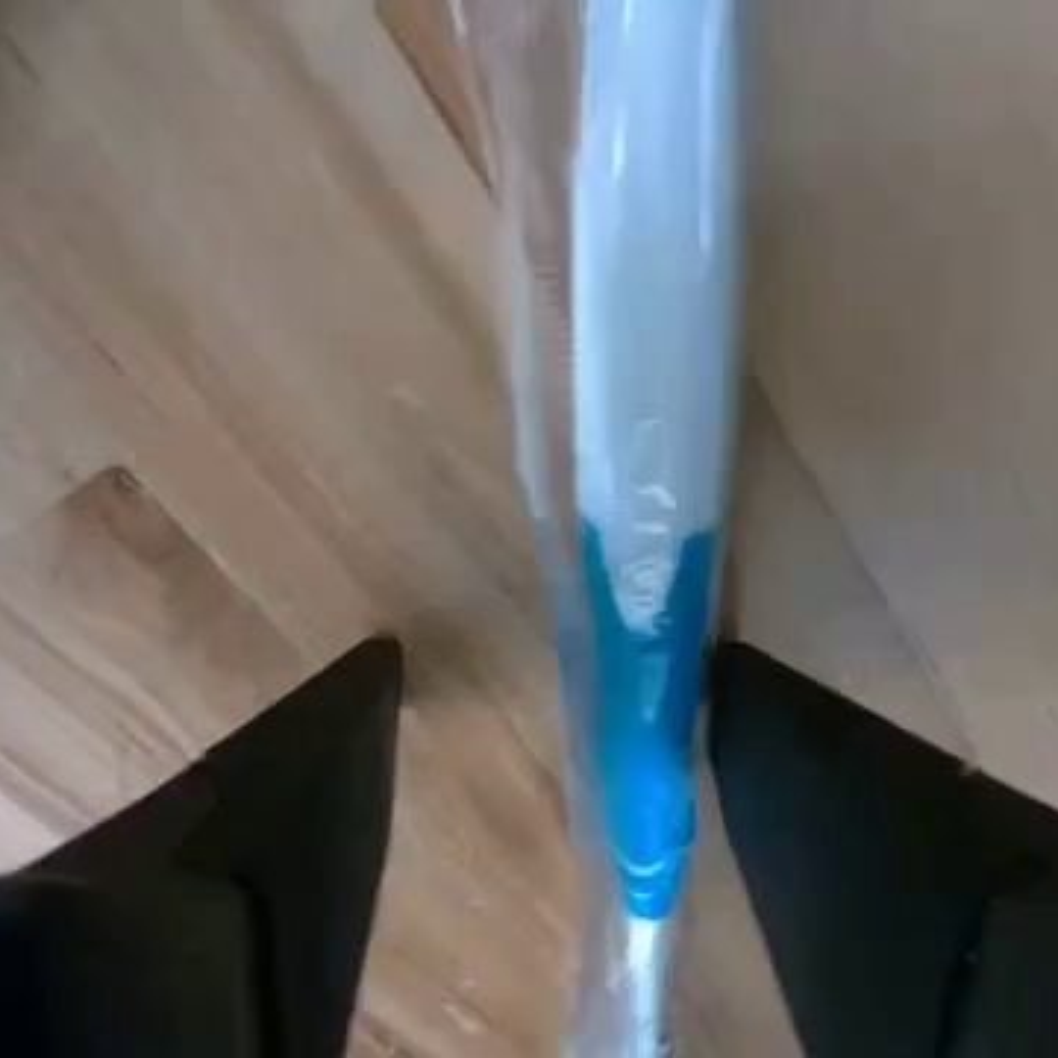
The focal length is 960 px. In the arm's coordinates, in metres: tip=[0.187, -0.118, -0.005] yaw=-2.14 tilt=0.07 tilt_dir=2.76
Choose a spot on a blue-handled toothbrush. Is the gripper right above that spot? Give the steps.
Blue-handled toothbrush: at (642, 530)
Spot straight below the gripper: (558, 700)
Error right in the picture ≈ 0.007 m
Error up in the picture ≈ 0.025 m
Picture right, in the arm's axes = (cos(yaw), sin(yaw)) = (cos(-2.14), sin(-2.14)) = (-0.539, -0.842)
Picture up, in the arm's axes = (-sin(yaw), cos(yaw)) = (0.842, -0.539)
Move = error right × picture right + error up × picture up = 0.007 × (-0.539, -0.842) + 0.025 × (0.842, -0.539) = (0.017, -0.019) m
Target = tip + move = (0.187, -0.118) + (0.017, -0.019) = (0.204, -0.137) m
Length of the move = √(0.017² + (-0.019)²) = 0.025 m
Lined up (within 0.02 m)? 0.025 ≥ 0.02, so no
